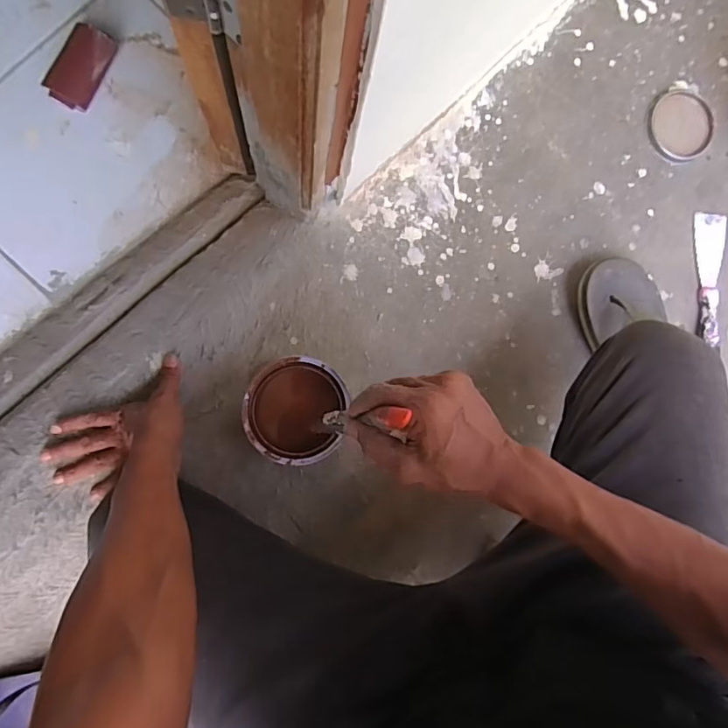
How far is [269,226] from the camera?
2.059ft

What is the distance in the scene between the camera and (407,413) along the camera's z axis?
342 mm

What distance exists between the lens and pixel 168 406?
1.742 feet

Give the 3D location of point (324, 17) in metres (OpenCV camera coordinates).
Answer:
(-0.023, -0.197, 0.289)

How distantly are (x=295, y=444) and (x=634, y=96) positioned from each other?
643 millimetres

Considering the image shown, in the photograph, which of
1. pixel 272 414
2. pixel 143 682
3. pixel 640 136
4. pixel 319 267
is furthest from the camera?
pixel 640 136

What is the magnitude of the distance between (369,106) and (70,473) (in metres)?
0.547

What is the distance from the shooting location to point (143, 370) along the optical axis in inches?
23.11

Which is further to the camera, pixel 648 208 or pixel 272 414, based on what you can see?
pixel 648 208

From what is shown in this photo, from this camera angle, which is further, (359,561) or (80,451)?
(359,561)

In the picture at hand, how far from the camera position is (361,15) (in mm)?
316

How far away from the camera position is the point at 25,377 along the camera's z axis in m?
0.647

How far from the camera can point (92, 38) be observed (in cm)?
67.4

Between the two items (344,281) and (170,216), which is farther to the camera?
(170,216)

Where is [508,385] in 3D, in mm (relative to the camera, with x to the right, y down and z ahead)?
(190, 28, 668)

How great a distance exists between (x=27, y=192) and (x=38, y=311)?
16.6 centimetres

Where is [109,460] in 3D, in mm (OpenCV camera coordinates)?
(-282, 107, 565)

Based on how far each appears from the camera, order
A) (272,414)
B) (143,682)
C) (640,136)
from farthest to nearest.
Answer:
(640,136) → (272,414) → (143,682)

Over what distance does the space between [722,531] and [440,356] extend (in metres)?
0.338

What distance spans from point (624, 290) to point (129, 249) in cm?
67.4

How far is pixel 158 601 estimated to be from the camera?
0.325 m

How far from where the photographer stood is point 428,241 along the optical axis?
645 mm

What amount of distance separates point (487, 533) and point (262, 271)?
43.2 centimetres
